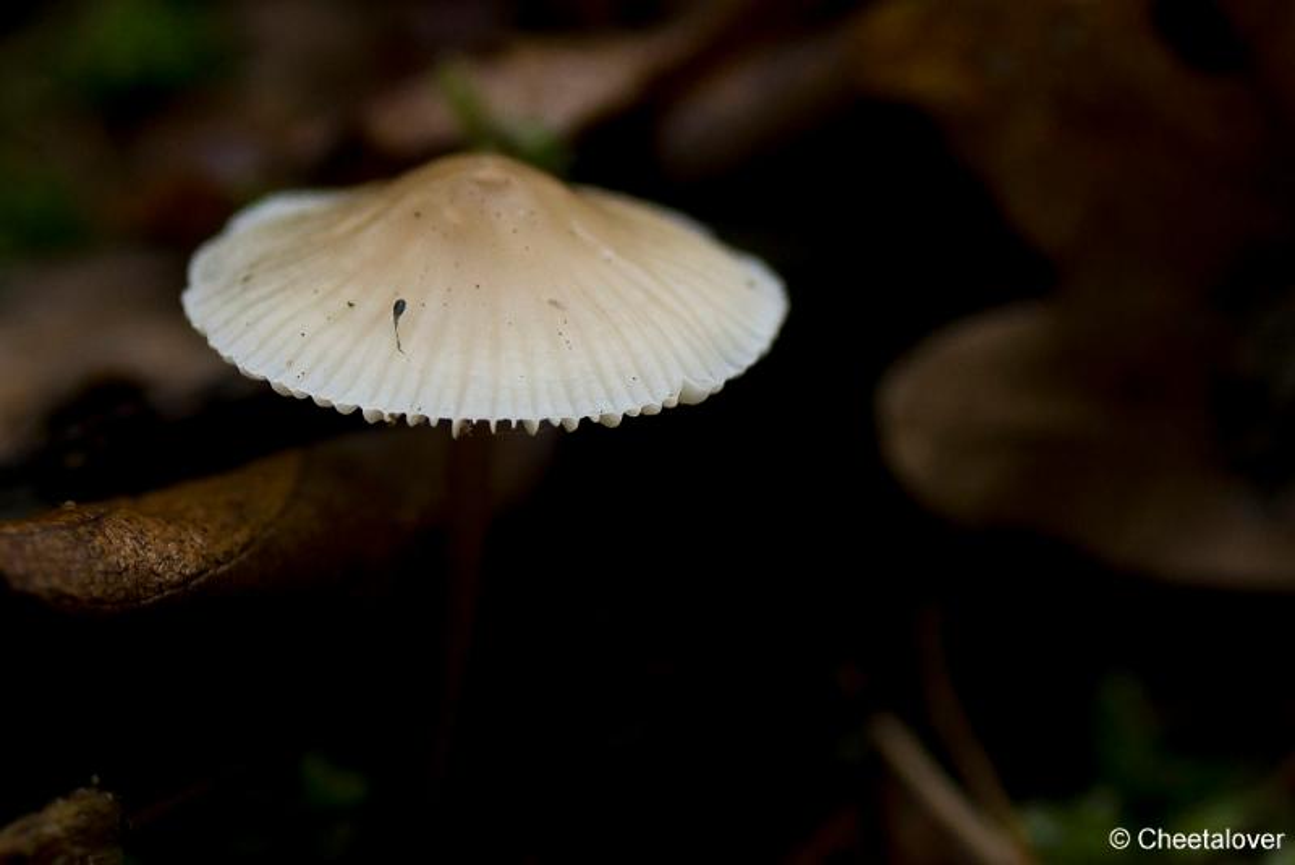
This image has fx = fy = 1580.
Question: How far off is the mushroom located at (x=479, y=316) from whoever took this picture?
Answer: 7.0 cm

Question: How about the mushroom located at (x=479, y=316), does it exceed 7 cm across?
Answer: no

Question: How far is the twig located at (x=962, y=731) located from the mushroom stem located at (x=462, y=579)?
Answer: 3.1 cm

